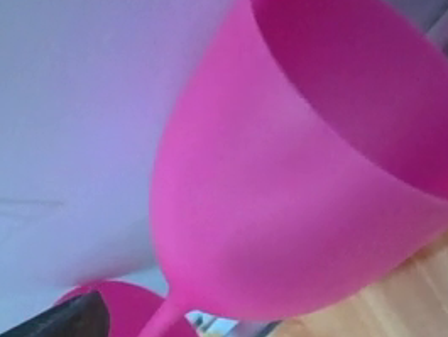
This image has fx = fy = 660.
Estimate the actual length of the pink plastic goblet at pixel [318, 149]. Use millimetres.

about 101 mm

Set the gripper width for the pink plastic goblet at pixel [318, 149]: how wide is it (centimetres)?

about 7.2 cm

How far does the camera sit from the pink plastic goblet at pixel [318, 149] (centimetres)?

about 14.2 cm

